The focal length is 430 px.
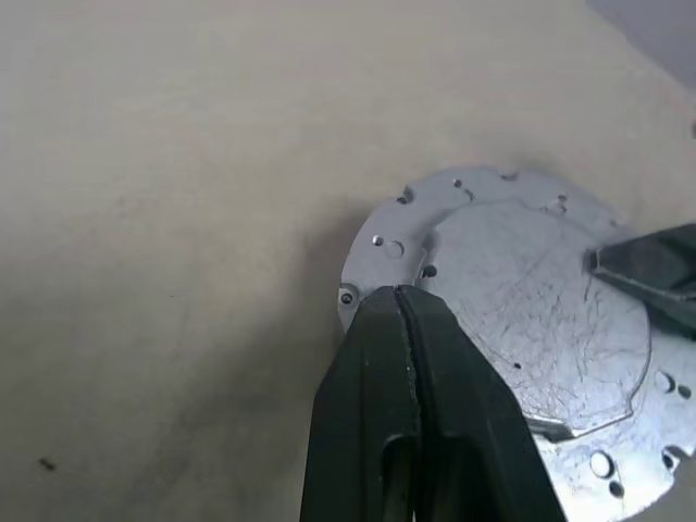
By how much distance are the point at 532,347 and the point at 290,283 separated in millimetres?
70

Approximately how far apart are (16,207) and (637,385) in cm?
16.9

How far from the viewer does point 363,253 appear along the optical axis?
0.364 ft

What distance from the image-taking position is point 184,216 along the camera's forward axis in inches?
5.18

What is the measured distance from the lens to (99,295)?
112 millimetres

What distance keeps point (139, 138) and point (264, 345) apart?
81 millimetres

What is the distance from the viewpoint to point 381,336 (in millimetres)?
72

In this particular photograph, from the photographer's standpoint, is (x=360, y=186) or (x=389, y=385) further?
(x=360, y=186)

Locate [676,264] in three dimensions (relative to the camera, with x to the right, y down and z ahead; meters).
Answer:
(0.089, 0.000, 0.115)

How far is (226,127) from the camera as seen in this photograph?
0.156 metres

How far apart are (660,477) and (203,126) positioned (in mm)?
167

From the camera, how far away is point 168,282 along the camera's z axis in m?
0.120

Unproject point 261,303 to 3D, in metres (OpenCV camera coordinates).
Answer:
(-0.025, 0.012, 0.125)

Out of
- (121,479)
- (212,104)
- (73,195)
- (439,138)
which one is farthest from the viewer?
(439,138)

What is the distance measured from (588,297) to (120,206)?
0.445ft

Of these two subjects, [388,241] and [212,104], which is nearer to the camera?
[388,241]

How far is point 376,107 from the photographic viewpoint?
19.6 centimetres

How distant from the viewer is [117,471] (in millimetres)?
94

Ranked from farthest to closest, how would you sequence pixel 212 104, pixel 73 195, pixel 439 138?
pixel 439 138 > pixel 212 104 > pixel 73 195

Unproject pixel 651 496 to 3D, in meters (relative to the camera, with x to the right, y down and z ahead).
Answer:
(0.068, 0.052, 0.095)

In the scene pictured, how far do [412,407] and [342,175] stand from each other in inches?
4.65

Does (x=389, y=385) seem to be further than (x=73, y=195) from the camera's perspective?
No

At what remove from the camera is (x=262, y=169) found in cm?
15.2
